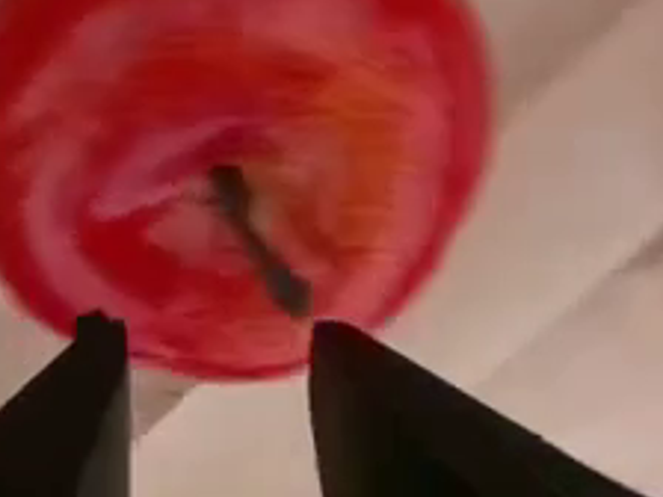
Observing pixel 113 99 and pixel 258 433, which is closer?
pixel 113 99

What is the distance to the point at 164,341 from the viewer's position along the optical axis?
11.2 centimetres

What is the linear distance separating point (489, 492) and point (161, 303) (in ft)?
0.168

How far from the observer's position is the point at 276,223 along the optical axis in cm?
11.0

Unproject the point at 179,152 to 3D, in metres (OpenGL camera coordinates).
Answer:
(-0.017, 0.010, -0.103)

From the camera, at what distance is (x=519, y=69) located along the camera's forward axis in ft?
0.601

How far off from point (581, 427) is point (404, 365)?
13.8cm

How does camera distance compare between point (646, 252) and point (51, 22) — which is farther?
point (646, 252)

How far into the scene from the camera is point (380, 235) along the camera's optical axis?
0.381ft

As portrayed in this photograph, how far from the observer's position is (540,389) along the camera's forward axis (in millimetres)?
216

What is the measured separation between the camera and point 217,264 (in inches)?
4.33

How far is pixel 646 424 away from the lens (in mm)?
225

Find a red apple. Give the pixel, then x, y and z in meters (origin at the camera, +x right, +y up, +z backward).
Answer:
[223, 110], at (-0.012, 0.015, -0.103)

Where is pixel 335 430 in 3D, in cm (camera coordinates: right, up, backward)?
(0.0, -1.8, -9.6)

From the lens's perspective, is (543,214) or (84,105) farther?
(543,214)

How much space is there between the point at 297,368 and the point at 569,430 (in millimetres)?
118

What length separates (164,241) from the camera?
0.107 metres

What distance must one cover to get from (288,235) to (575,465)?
0.148ft
